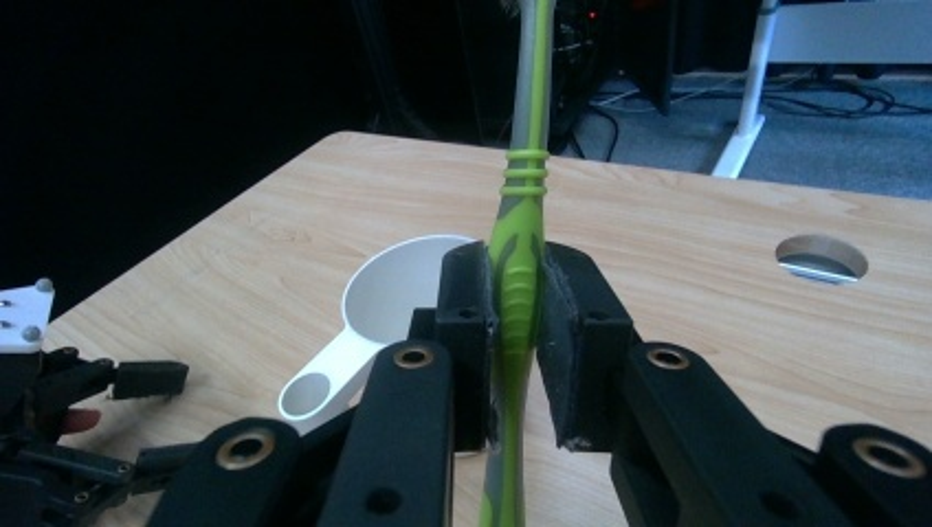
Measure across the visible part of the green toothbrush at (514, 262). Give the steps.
Physical size: about 1.0 cm
Edges: (490, 262), (540, 264)
Size in the image = sqrt((540 - 490)^2 + (264 - 262)^2) = 50 px
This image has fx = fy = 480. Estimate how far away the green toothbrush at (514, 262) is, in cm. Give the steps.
Distance from the camera = focal length * physical size / size in the image = 480 * 1.0 / 50 = 9.6 cm
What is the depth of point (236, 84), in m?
1.13
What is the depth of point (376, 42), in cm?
141.6
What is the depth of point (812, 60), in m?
1.31
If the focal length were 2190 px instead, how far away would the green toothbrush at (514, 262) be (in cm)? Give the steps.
Distance from the camera = focal length * physical size / size in the image = 2190 * 1.0 / 50 = 43.8 cm
